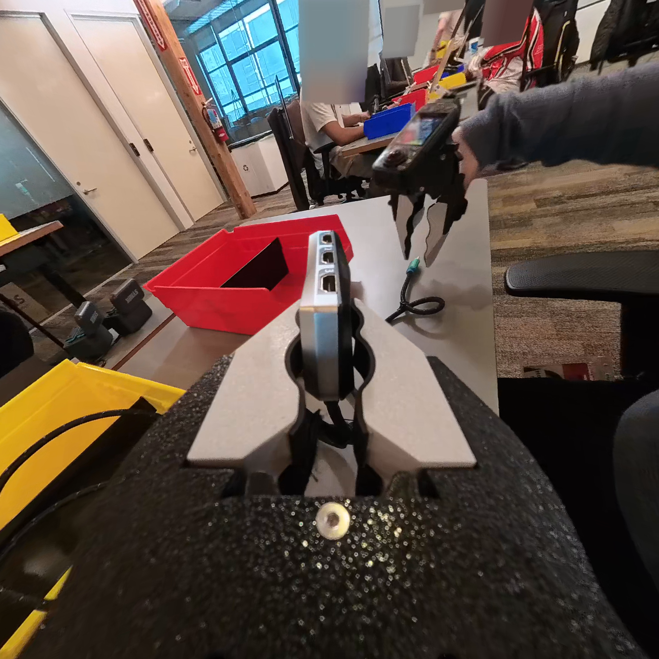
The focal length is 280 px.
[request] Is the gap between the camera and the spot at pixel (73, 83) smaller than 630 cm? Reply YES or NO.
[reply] YES.
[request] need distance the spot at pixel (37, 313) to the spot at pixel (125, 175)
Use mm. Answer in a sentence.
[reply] The spot at pixel (37, 313) and the spot at pixel (125, 175) sit about 2017 mm from each other.
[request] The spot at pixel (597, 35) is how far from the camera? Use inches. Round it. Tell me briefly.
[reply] The spot at pixel (597, 35) sits 109 in from the camera.
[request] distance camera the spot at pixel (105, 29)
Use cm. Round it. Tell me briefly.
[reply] The spot at pixel (105, 29) sits 336 cm from the camera.
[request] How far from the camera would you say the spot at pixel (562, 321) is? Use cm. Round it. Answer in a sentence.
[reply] The camera is separated from the spot at pixel (562, 321) by 114 cm.
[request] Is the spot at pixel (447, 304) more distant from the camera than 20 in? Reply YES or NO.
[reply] NO.
